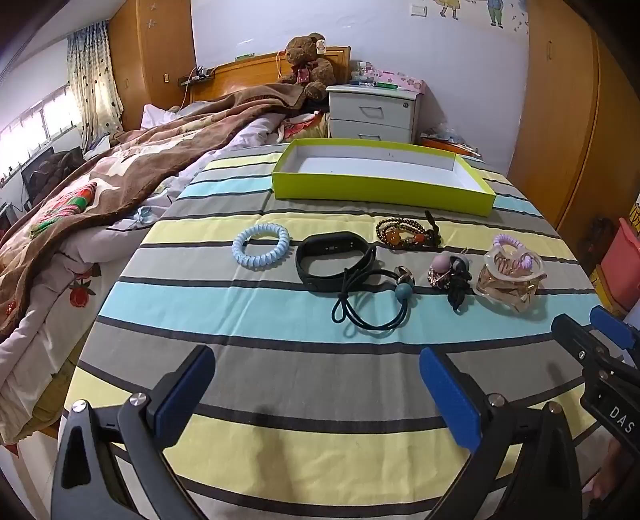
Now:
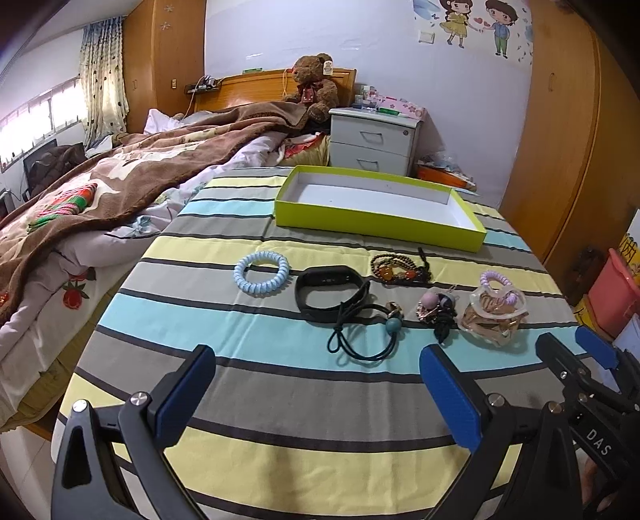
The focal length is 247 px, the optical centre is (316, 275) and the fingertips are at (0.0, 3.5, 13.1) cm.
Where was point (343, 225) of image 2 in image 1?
[346, 192]
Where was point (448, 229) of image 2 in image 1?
[456, 191]
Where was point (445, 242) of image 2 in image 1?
[453, 206]
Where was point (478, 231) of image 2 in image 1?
[487, 193]
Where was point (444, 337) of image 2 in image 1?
[459, 303]
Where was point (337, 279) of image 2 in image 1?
[340, 246]
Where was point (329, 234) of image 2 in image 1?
[331, 203]
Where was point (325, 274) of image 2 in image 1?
[327, 242]
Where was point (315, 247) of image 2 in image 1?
[316, 216]
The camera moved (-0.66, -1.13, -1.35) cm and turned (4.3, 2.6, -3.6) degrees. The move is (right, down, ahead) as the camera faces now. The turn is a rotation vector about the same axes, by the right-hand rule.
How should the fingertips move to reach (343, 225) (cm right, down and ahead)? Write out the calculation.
In image 1: (346, 192)
Lens distortion: too large to triangulate
Estimated depth ≈ 28.6 cm
Right of the camera ≈ 3.2 cm
Down from the camera ≈ -6.0 cm
Offset = (right, down, depth) − fingertips = (3.2, -6.0, 28.6) − (0.0, 3.5, 13.1) = (3.2, -9.5, 15.5) cm
Between the fingers? no
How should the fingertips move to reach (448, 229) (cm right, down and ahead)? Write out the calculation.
In image 1: (456, 191)
Lens distortion: too large to triangulate
Estimated depth ≈ 26.8 cm
Right of the camera ≈ 16.2 cm
Down from the camera ≈ -5.6 cm
Offset = (right, down, depth) − fingertips = (16.2, -5.6, 26.8) − (0.0, 3.5, 13.1) = (16.2, -9.1, 13.7) cm
Between the fingers? no
